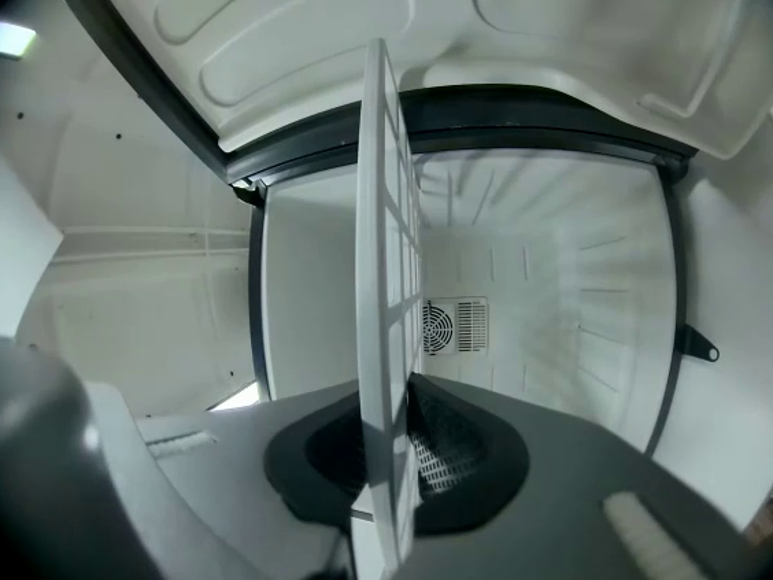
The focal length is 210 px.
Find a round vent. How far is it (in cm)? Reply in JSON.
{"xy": [437, 322], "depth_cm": 35.3}
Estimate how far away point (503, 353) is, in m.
0.324
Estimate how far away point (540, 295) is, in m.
0.306
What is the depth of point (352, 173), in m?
0.168
